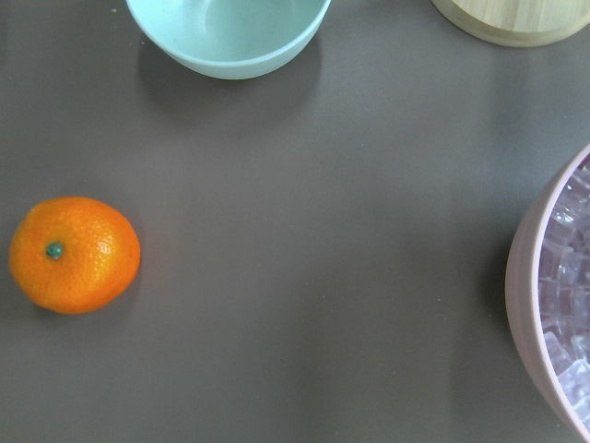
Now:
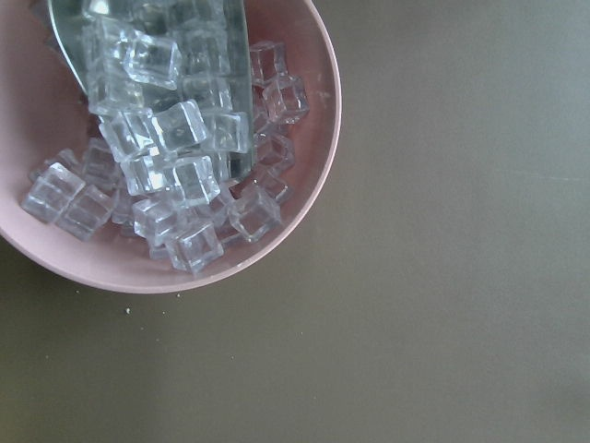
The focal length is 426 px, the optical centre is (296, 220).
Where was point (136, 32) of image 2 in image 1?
out of view
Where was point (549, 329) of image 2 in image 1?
out of view
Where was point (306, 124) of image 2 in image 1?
out of view
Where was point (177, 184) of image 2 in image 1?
out of view
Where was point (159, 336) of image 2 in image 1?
out of view
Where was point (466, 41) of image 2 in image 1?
out of view
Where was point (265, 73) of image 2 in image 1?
out of view
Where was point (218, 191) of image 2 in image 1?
out of view
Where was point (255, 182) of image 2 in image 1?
out of view
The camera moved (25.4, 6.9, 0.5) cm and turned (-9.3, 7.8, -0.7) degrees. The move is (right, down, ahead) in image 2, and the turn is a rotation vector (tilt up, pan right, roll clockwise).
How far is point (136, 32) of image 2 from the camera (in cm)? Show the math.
In image 1: out of view, so can't triangulate
Depth ~ 22.5 cm
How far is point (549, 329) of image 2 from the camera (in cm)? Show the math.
In image 1: out of view, so can't triangulate
Depth ~ 34.9 cm
